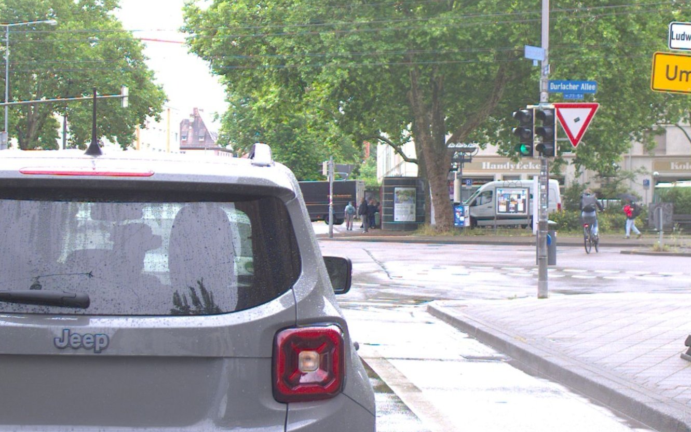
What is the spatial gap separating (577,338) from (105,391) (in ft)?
48.3

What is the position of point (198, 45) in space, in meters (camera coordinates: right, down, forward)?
(-6.42, -7.41, 77.51)

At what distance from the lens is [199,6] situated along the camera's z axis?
75.6m

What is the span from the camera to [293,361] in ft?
16.5

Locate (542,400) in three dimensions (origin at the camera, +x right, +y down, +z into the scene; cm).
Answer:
(159, 148, 1438)

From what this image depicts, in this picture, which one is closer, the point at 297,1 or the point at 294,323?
the point at 294,323

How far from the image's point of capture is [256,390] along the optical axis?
4966mm

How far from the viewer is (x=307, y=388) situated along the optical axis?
506 centimetres

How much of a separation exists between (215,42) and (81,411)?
7100 centimetres

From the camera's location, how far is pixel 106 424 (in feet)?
16.1

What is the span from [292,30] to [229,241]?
67915 millimetres

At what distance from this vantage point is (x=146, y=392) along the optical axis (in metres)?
4.98

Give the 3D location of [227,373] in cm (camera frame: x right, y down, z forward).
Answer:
(-33, 44, 497)

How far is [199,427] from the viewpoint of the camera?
4968 mm

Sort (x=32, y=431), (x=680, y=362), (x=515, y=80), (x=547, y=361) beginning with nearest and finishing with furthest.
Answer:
1. (x=32, y=431)
2. (x=680, y=362)
3. (x=547, y=361)
4. (x=515, y=80)

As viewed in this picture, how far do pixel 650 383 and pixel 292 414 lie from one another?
9.78m

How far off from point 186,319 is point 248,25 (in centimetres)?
6856

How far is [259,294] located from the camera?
5141 millimetres

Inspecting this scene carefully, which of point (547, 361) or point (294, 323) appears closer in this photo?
point (294, 323)

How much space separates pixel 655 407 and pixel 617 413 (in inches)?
27.8

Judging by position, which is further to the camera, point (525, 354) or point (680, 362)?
point (525, 354)

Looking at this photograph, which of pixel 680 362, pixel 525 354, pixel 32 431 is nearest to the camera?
pixel 32 431

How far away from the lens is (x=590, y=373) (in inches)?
613
